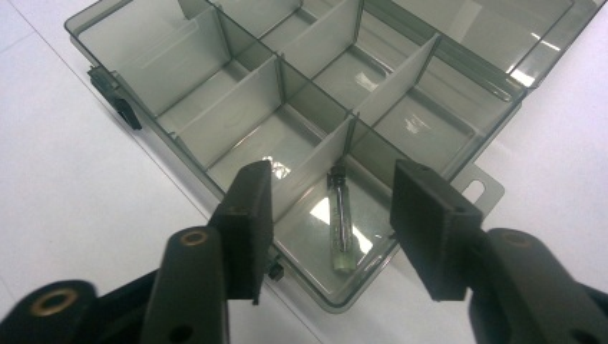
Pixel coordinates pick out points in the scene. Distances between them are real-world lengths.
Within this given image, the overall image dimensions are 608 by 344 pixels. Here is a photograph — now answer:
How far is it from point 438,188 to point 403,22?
0.394 feet

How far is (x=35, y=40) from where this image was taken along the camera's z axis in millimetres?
212

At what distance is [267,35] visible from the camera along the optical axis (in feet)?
0.683

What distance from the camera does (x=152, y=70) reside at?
160 millimetres

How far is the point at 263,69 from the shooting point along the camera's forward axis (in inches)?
5.89

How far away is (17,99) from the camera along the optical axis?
19.5 cm

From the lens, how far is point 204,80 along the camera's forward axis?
19.4 cm

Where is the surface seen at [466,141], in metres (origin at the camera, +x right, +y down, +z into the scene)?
(0.093, -0.017, 0.176)

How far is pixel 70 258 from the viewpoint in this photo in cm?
15.9

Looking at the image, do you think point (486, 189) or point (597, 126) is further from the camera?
point (597, 126)

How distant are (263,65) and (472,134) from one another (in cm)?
12.3

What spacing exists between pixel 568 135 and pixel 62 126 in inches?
11.74

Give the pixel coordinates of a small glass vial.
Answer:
[342,221]

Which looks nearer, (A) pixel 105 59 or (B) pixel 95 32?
(B) pixel 95 32

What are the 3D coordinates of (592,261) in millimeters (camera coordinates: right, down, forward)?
(143, 44, 153)

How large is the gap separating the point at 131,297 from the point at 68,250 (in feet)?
0.429

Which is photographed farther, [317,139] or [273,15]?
[273,15]

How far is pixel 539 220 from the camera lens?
0.160 metres
